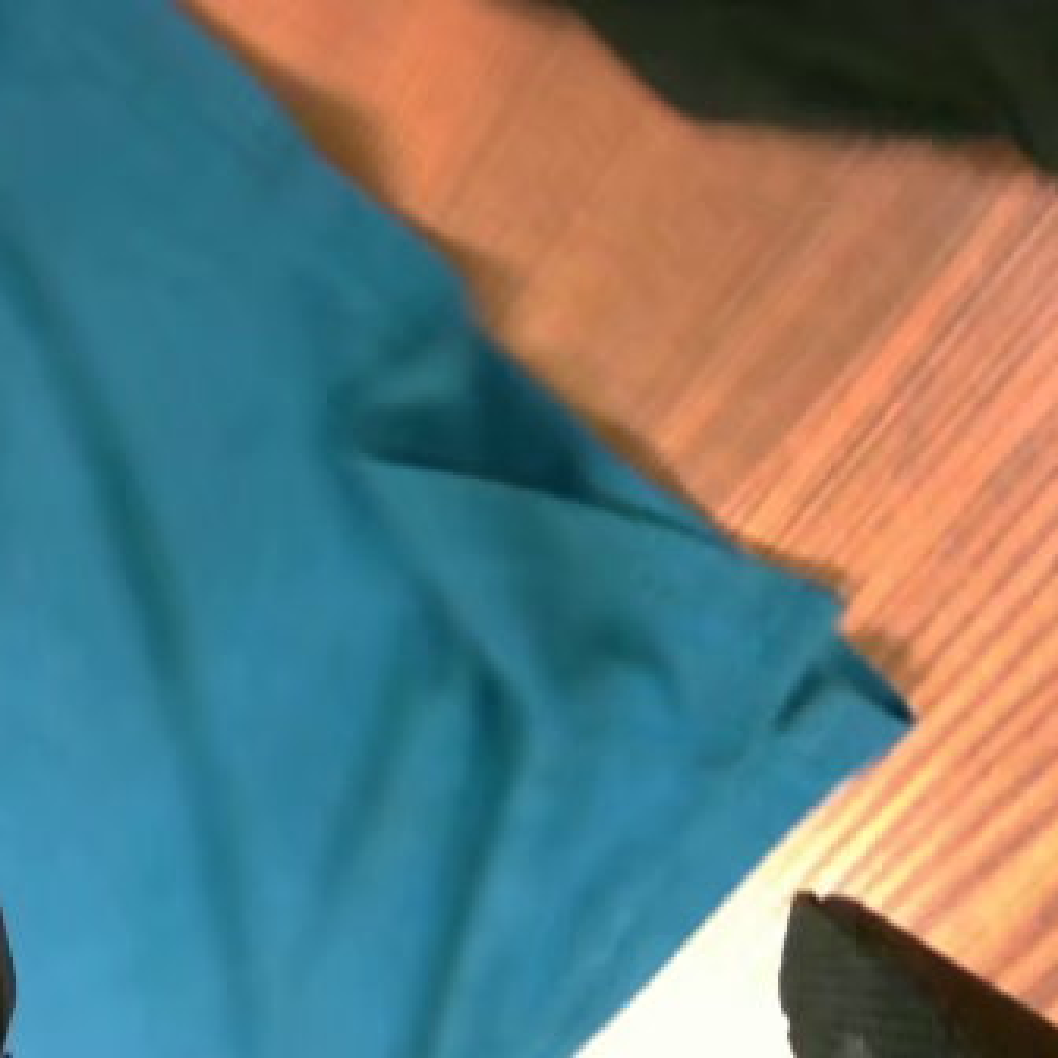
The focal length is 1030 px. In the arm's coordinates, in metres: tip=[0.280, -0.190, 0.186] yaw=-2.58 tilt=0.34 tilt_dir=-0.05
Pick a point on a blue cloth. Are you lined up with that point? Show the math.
Blue cloth: pixel (199, 631)
Going straight down, the gripper lands at: (628, 529)
Gap right in the picture ≈ -0.135 m
Gap up in the picture ≈ -0.042 m
Picture right, in the arm's axes = (cos(yaw), sin(yaw)) = (cos(-2.58), sin(-2.58)) = (-0.846, -0.533)
Picture up, in the arm's axes = (-sin(yaw), cos(yaw)) = (0.533, -0.846)
Move = gap right × picture right + gap up × picture up = -0.135 × (-0.846, -0.533) + (-0.042) × (0.533, -0.846) = (0.092, 0.107) m
Goal = tip + move = (0.280, -0.190) + (0.092, 0.107) = (0.372, -0.083) m
Length of the move = √(0.092² + 0.107²) = 0.141 m
Lined up (within 0.02 m)? 0.141 ≥ 0.02, so no
